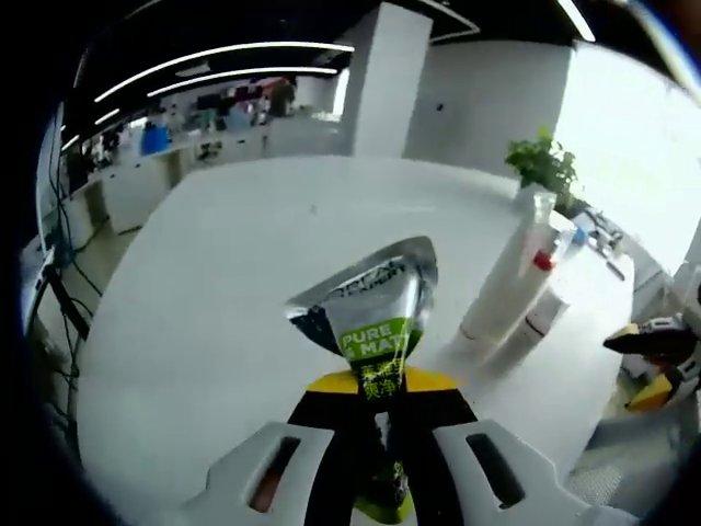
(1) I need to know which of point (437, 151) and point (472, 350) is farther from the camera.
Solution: point (437, 151)
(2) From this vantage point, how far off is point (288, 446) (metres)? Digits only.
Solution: 0.050
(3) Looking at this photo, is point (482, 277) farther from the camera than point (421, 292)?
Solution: yep
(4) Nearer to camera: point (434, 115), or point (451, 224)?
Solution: point (451, 224)
